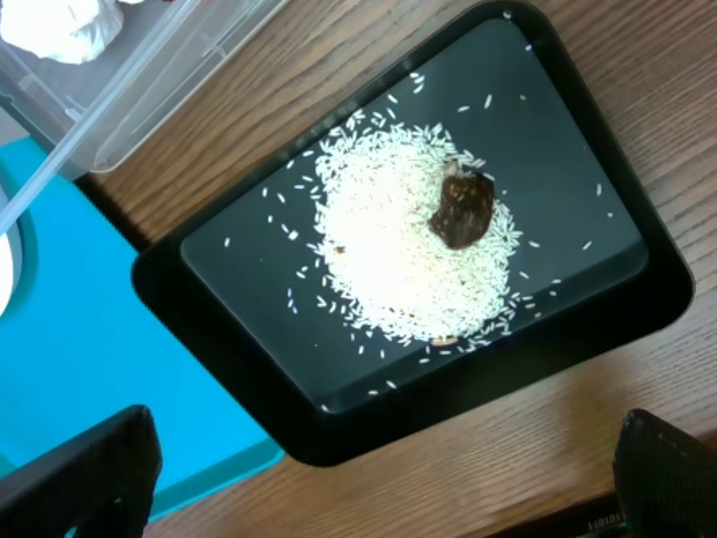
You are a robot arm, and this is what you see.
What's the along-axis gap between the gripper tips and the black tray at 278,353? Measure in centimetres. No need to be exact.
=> 23 centimetres from the fingertips.
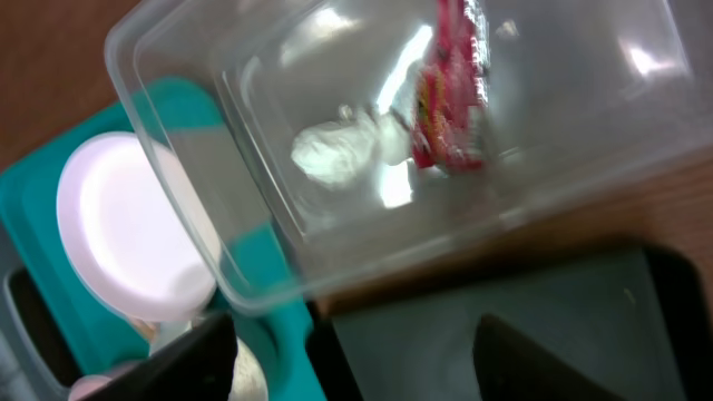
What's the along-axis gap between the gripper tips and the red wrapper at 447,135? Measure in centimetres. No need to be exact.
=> 17 centimetres from the fingertips.
